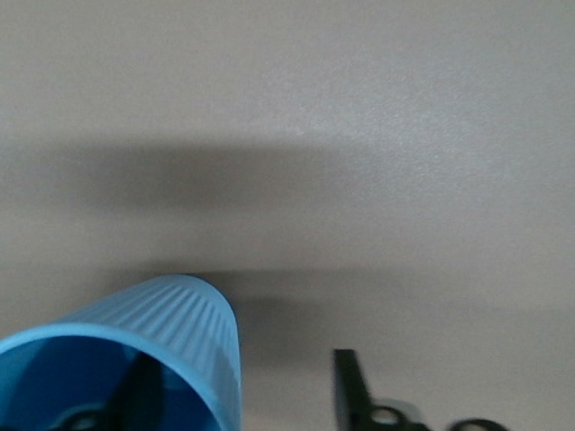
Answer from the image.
Input: Point to the cup. Don't guess: give n/a if it isn't shown.
Output: (127,332)
Input: what is distance of point (112,34) to the camera
Answer in cm.
Output: 21.1 cm
Input: Depth estimate for point (415,292), please. Answer in cm.
Output: 22.4 cm
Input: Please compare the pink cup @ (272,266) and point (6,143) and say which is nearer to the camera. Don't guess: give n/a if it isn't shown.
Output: n/a
